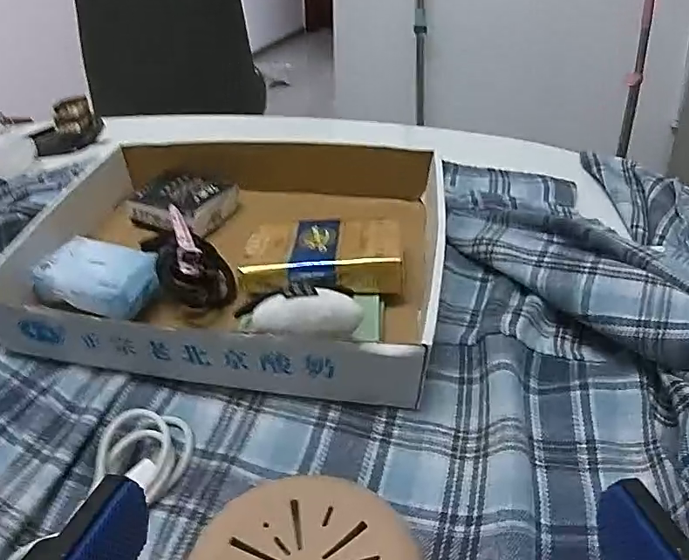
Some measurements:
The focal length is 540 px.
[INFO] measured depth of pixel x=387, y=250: 28 cm
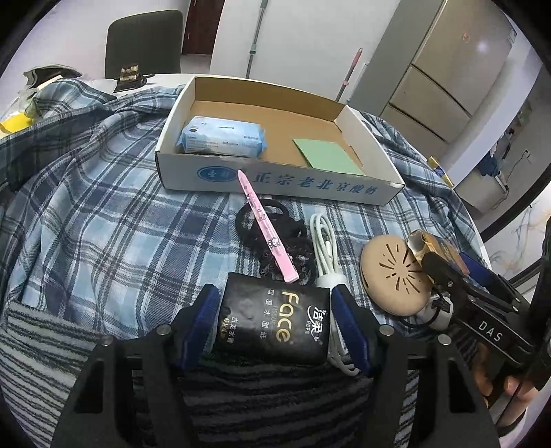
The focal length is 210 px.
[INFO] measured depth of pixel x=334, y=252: 15 cm
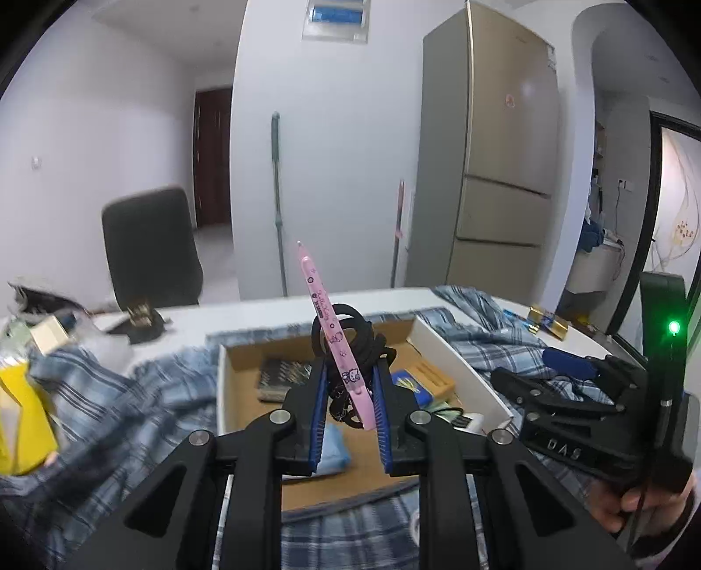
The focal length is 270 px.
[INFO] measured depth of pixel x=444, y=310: 44 cm
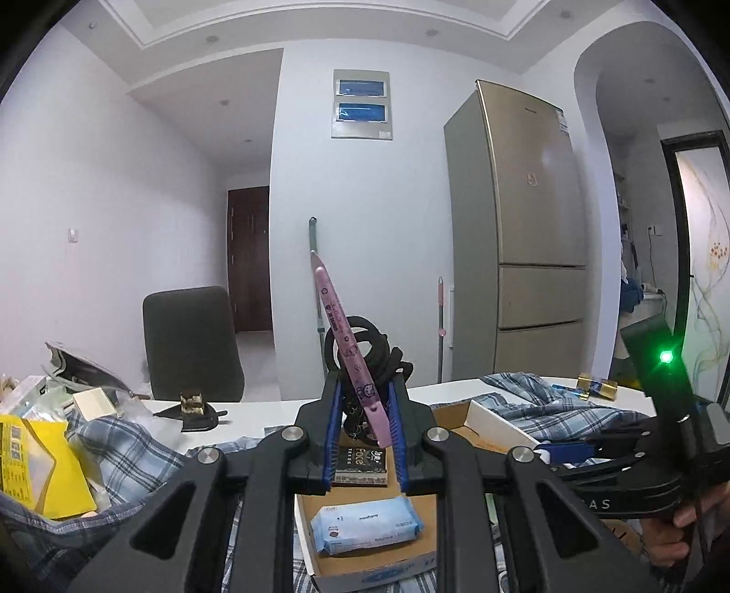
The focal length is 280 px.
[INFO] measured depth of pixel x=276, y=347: 140 cm
